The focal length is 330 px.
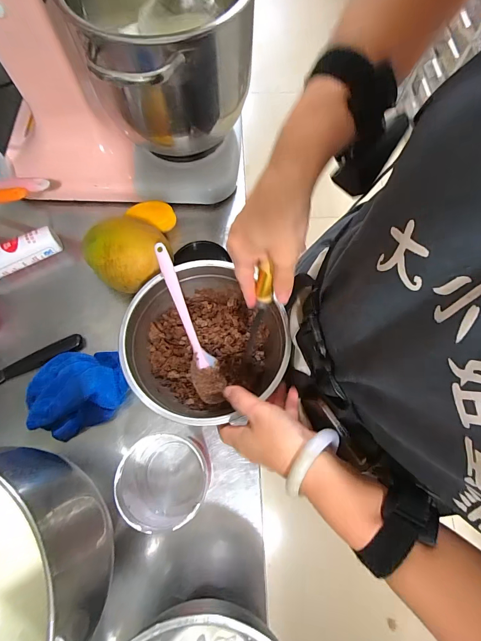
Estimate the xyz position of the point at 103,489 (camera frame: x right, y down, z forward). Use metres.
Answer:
(-0.190, 0.235, 0.453)

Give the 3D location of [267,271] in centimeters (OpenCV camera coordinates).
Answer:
(2.6, -4.7, 31.3)

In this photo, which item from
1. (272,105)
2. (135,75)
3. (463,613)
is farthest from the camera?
(272,105)

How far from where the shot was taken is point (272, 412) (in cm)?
28.9

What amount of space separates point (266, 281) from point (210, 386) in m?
0.154

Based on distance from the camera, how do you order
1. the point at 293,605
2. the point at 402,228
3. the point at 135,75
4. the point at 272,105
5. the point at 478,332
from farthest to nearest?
the point at 272,105 → the point at 293,605 → the point at 135,75 → the point at 402,228 → the point at 478,332

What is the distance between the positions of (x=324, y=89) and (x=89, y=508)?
17.33 inches

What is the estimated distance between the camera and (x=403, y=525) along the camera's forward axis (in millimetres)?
226

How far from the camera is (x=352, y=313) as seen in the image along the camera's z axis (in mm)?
247

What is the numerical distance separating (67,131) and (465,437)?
1.904 feet

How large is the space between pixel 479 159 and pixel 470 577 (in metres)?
0.254

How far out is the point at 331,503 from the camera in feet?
0.789

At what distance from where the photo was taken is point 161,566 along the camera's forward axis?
1.392 ft

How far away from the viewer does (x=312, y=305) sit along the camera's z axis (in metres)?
0.327

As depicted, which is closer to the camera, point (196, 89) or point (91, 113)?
point (196, 89)

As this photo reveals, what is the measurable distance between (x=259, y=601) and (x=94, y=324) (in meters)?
0.428

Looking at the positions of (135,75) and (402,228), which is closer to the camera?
(402,228)

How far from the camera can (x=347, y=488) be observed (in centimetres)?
23.8

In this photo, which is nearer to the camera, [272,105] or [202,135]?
[202,135]

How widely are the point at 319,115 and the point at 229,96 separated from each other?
263 mm

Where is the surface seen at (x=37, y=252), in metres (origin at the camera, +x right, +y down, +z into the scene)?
(-0.307, -0.102, 0.492)

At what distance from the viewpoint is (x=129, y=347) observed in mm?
388

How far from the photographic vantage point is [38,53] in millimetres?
397
